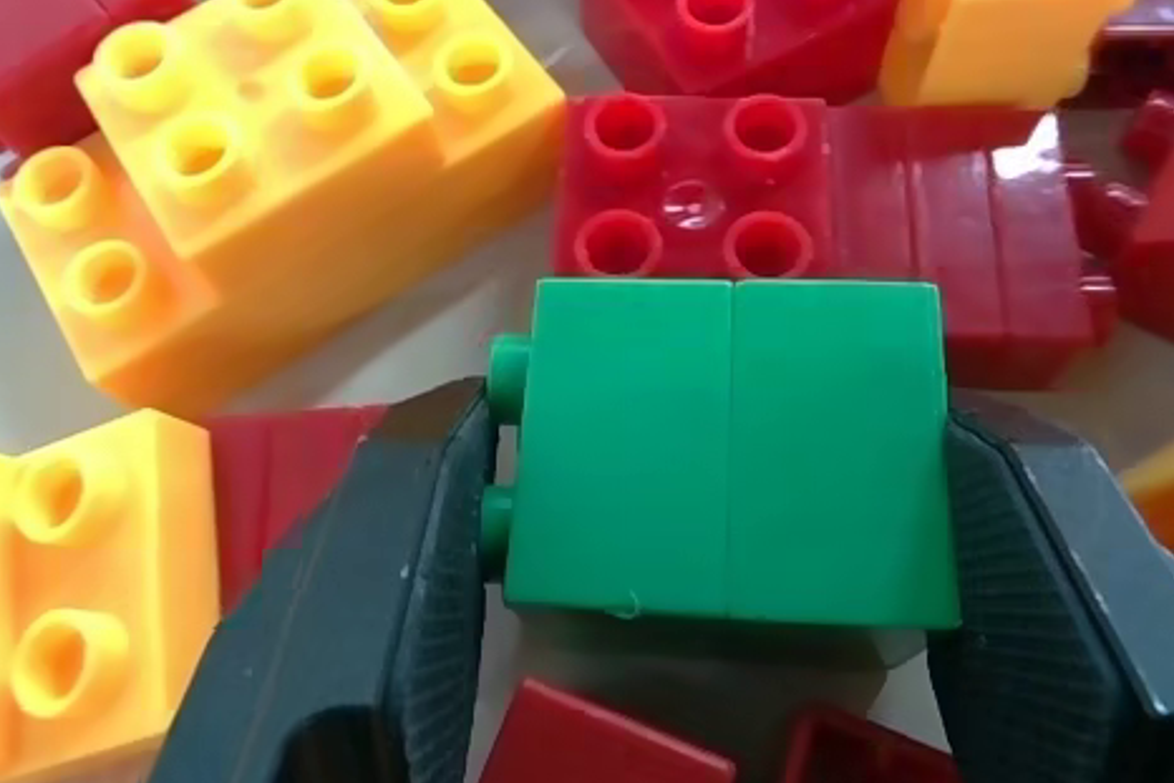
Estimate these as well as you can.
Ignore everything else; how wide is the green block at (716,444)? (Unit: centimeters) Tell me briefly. It's about 3.9 cm across.
